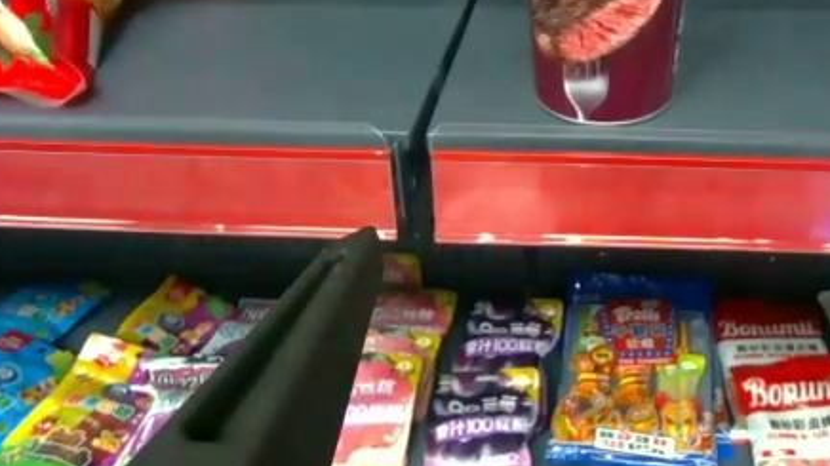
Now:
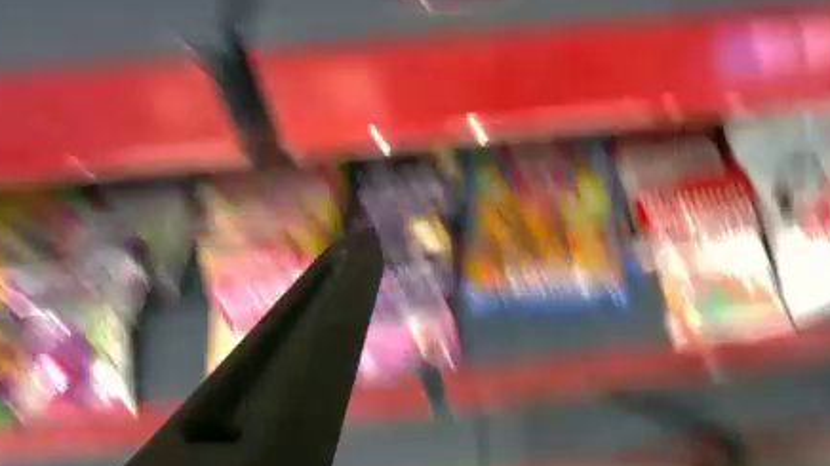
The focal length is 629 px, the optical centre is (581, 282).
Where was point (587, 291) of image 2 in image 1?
[671, 451]
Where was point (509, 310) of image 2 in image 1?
[587, 462]
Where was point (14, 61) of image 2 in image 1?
[237, 141]
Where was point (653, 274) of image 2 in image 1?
[746, 450]
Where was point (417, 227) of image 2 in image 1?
[512, 368]
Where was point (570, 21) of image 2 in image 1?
[707, 152]
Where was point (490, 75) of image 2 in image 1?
[628, 191]
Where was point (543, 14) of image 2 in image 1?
[683, 144]
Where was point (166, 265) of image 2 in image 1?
hidden
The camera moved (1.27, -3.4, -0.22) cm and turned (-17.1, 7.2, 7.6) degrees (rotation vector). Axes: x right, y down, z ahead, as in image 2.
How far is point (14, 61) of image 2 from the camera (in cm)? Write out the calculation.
Match in image 1: (237, 141)
Lens distortion: small
Corrected for the turn = (237, 141) rotated by (17.1, -7.2, -7.6) degrees = (42, -35)
Disparity in y = -35 − 61 = -96 px
Pixels from centre = -35 − 282 = -317 px
Depth = (focal length × move down − pixels from centre × move ahead) / disparity = (629 × (-3.4) − (-317) × (-0.22)) / (-96) = (-2138.6 − 69.74) / (-96) = -2208.34 / (-96) = 23.0 cm
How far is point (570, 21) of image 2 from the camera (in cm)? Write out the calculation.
Match in image 1: (707, 152)
Lens distortion: small
Corrected for the turn = (707, 152) rotated by (17.1, -7.2, -7.6) degrees = (603, -72)
Disparity in y = -72 − 21 = -93 px
Pixels from centre = -72 − 282 = -354 px
Depth = (focal length × move down − pixels from centre × move ahead) / disparity = (629 × (-3.4) − (-354) × (-0.22)) / (-93) = (-2138.6 − 77.88) / (-93) = -2216.48 / (-93) = 23.8 cm
